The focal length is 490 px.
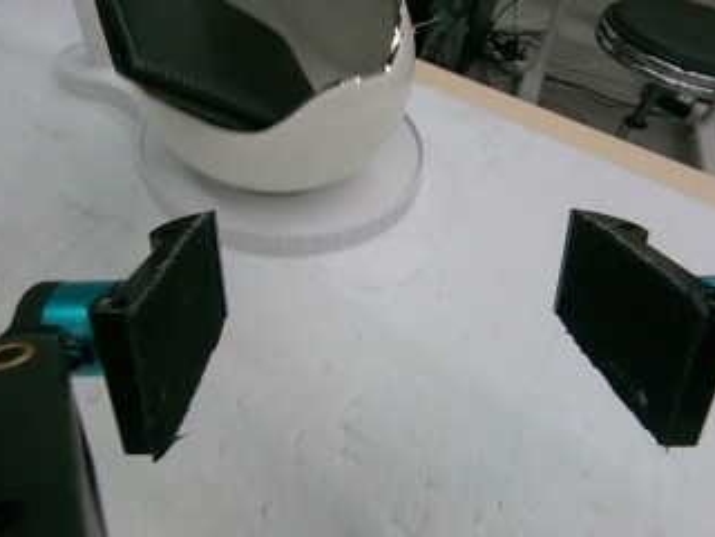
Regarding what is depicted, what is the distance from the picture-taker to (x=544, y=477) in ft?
0.62

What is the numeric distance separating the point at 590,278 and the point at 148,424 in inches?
3.49

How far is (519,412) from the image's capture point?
0.21 metres

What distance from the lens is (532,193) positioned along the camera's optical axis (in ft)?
1.00

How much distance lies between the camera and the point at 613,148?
1.280 feet

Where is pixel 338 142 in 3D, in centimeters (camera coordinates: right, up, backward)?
(-0.8, 5.5, -21.2)

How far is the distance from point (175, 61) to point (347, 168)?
3.57 inches

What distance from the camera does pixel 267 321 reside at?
22.0 cm

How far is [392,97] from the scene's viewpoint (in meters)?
0.21

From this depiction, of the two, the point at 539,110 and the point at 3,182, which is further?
the point at 539,110

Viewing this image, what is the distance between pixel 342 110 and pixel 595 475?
0.18m

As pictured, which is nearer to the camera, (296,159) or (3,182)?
(296,159)

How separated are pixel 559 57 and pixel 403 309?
7.011ft

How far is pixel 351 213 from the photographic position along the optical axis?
0.26 meters

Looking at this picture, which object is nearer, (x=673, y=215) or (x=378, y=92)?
(x=378, y=92)

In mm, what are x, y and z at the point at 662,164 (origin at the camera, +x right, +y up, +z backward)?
(242, 83, -386)

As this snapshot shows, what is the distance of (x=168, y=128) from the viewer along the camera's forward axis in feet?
0.70

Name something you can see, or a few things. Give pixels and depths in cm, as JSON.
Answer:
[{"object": "bowl", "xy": [307, 146], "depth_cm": 20.6}]
